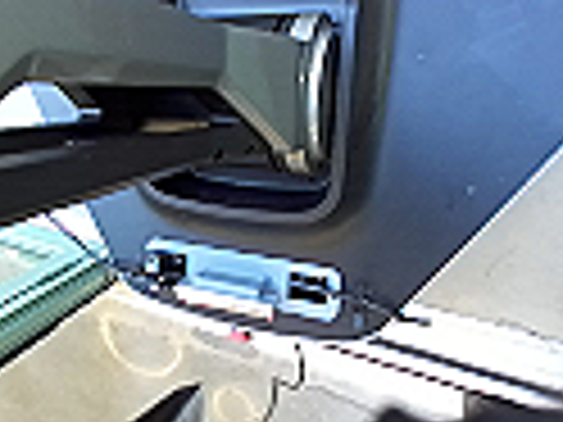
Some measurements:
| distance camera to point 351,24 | 31.4 cm |
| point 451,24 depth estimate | 32.1 cm |
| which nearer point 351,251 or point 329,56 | point 329,56 |
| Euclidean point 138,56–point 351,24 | 20.9 cm |
